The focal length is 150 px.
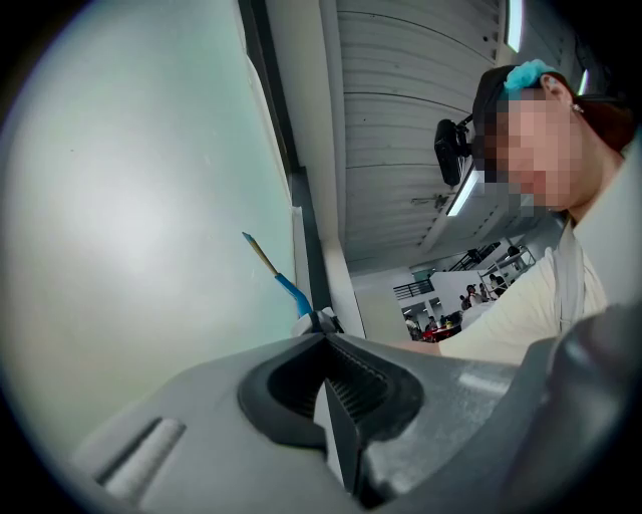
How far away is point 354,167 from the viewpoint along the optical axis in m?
1.433

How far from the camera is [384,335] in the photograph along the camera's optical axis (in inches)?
50.00

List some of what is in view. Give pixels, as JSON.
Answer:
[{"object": "squeegee", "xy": [277, 277]}]

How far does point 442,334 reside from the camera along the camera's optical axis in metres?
3.203

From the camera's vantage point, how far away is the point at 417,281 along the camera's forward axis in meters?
6.285

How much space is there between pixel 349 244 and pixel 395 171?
4.421ft

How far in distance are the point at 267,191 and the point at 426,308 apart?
7.376 m

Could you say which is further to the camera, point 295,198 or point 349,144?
point 349,144

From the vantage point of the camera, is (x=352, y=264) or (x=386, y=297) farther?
(x=352, y=264)

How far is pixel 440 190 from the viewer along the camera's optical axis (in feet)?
5.839

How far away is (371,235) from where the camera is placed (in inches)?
95.88

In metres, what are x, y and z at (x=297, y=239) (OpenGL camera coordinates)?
(-0.116, 0.088, -0.680)

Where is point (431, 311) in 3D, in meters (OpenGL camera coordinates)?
(4.632, -2.262, -5.406)

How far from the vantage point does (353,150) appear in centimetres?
127.9

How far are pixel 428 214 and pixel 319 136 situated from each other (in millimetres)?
2219

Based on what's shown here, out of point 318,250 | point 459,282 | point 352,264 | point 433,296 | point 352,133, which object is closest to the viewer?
point 318,250

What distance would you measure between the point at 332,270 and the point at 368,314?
0.608 meters

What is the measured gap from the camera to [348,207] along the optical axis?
73.80 inches
